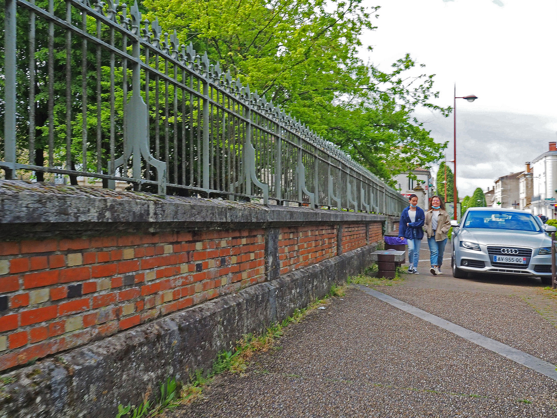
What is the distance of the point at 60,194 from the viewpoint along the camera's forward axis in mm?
2293

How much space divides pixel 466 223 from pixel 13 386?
10.7 meters

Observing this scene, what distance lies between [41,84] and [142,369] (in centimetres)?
169

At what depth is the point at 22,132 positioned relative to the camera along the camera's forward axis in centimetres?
240

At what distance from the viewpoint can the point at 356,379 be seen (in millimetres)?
3711

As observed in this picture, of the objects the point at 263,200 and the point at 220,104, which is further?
the point at 263,200

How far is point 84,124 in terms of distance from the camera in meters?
2.75

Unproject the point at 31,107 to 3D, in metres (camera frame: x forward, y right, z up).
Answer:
(2.39, -1.18, 0.49)

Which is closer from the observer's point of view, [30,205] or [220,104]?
[30,205]

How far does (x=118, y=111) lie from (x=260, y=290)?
227 cm

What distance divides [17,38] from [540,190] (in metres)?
87.3

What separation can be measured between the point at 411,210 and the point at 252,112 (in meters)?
7.31

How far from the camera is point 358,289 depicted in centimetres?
824

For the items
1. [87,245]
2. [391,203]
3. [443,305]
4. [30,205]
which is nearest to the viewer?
[30,205]

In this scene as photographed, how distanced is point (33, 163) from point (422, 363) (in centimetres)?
329

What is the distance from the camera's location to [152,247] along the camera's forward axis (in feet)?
10.5

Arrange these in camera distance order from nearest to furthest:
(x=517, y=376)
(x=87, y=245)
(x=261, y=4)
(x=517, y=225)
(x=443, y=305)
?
(x=87, y=245) < (x=517, y=376) < (x=443, y=305) < (x=517, y=225) < (x=261, y=4)

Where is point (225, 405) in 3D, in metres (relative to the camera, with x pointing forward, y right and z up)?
(3.15, -0.33, -1.23)

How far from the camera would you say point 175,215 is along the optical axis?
3.29 m

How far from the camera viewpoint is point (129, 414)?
9.02 ft

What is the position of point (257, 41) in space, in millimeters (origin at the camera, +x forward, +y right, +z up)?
(16953, -727, 5669)

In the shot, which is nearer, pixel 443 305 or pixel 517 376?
pixel 517 376

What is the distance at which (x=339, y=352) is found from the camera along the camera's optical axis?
445 centimetres
